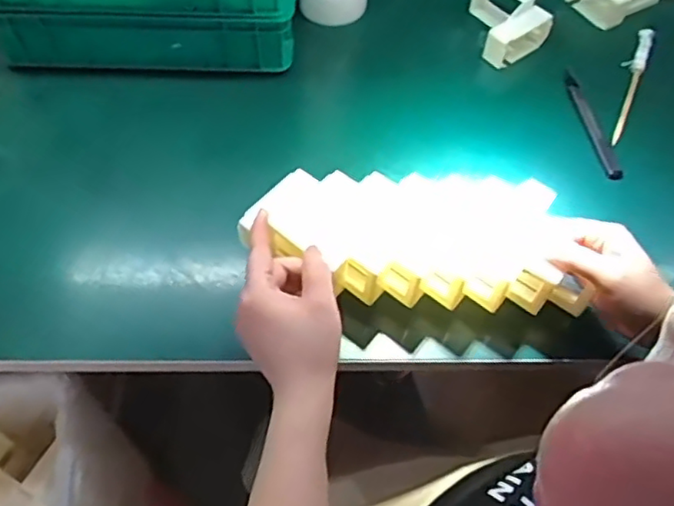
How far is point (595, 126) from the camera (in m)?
0.645
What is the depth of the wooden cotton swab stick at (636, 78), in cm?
69.1
